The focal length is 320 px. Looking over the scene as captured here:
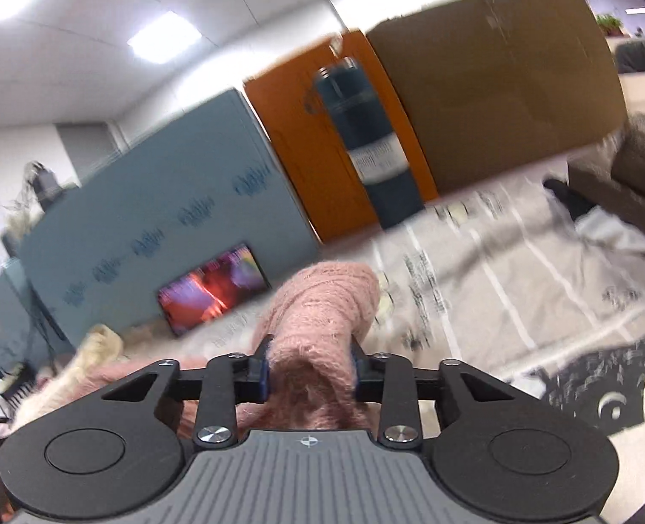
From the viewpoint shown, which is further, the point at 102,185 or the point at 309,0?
the point at 309,0

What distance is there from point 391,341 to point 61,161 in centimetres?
364.2

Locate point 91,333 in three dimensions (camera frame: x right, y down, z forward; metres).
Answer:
(-0.358, 0.112, 0.390)

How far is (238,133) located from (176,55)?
3670mm

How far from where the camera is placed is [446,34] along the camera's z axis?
0.335 m

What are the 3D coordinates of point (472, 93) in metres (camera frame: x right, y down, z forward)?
(0.214, -0.238, 0.367)

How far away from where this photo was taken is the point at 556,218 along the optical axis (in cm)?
22.1

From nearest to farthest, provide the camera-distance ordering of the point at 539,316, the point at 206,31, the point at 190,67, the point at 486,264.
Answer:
the point at 539,316, the point at 486,264, the point at 206,31, the point at 190,67

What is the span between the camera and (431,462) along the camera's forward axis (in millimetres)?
50

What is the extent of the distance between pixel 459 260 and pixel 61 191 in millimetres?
586

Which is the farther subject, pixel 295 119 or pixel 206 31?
pixel 206 31

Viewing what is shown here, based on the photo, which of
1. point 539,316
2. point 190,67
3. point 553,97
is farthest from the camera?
point 190,67

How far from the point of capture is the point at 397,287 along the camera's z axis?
24.3cm

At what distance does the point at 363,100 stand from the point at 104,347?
0.487 metres

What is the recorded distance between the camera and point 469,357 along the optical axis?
15.9 centimetres

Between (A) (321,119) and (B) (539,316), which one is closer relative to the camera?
(B) (539,316)

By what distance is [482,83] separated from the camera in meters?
0.357

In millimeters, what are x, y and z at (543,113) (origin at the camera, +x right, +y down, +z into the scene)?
(334, -221, 352)

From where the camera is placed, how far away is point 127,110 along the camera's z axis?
11.046ft

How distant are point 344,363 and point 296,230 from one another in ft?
1.144

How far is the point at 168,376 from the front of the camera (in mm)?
75

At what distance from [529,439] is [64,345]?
0.703 metres

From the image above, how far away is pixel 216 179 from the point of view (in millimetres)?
392
